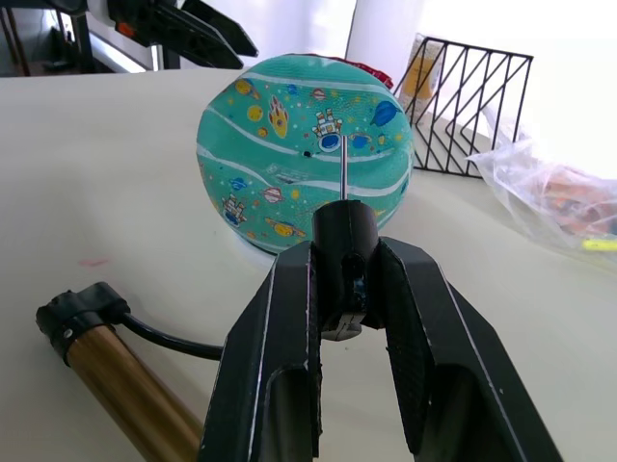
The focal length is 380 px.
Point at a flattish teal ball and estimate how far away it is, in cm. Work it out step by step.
Location: (271, 134)
Endpoints: (202, 174), (406, 122)
Apparent size = sqrt((406 - 202)**2 + (174 - 122)**2) = 211 px
Actual size ~ 15.3 cm
Depth = focal length * actual size / apparent size = 380 * 15.3 / 211 = 27.6 cm
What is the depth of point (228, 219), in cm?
29.6
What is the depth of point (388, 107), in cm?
26.9
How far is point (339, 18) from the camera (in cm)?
95.0
